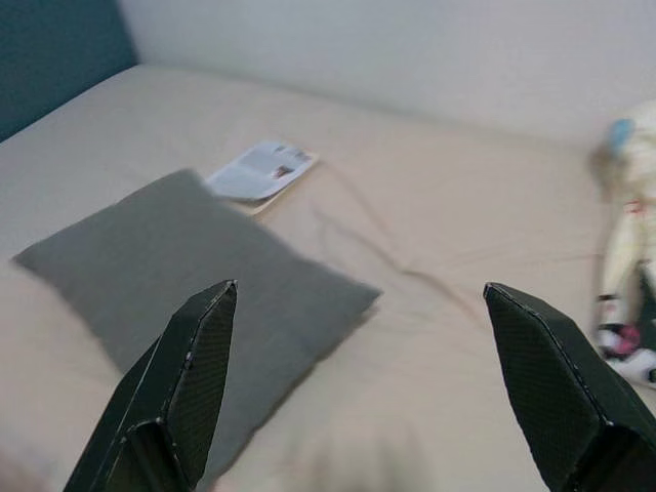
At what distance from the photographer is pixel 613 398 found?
0.227 feet

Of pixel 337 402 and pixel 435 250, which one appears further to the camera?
pixel 435 250

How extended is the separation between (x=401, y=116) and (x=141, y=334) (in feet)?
2.223

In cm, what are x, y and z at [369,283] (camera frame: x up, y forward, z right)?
(-6.0, 59.0, 5.8)

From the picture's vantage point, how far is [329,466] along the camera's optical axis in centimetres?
41.3

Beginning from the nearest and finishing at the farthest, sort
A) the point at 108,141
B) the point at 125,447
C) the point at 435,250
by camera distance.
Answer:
the point at 125,447, the point at 435,250, the point at 108,141

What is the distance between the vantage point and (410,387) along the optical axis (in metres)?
0.471

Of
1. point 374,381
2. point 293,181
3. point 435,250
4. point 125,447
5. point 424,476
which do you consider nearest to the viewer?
point 125,447

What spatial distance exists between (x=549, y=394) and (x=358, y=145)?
2.595 feet

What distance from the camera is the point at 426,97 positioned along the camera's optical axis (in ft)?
2.816

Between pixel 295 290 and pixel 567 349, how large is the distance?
43.2 centimetres

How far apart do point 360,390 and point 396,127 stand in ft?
1.907

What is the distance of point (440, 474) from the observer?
0.402 metres

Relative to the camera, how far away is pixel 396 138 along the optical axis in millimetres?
846

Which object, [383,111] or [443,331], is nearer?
[443,331]

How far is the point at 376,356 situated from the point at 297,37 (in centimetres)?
71.6

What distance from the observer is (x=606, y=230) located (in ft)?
2.110

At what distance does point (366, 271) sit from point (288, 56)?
1.934 feet

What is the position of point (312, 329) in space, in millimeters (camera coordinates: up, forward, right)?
(-100, 470, -18)

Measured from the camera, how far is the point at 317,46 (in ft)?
2.936

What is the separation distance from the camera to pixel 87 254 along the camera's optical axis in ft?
1.834

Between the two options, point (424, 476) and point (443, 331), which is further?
point (443, 331)

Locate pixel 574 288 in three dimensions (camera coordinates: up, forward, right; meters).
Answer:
(-0.065, 0.564, 0.334)
